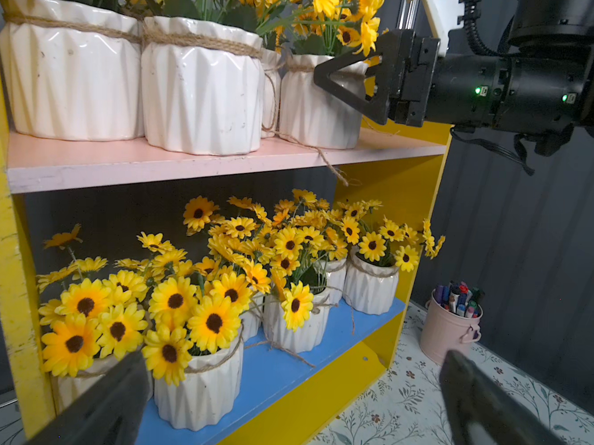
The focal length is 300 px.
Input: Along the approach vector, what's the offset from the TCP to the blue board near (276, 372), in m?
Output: Around 0.175 m to go.
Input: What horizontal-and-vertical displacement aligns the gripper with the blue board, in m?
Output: The move is 0.020 m left and 0.263 m down.
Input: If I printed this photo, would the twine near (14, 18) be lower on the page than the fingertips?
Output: No.
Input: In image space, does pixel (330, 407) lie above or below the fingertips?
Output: Pixel (330, 407) appears below the fingertips in the frame.
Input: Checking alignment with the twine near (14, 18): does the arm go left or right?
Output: Left.
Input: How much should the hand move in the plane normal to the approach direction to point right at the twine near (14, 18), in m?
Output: The in-plane displacement from the gripper axis to the twine near (14, 18) amounts to 0.169 m left and 0.096 m up.
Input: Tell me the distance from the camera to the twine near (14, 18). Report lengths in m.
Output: I'd estimate 0.182 m.
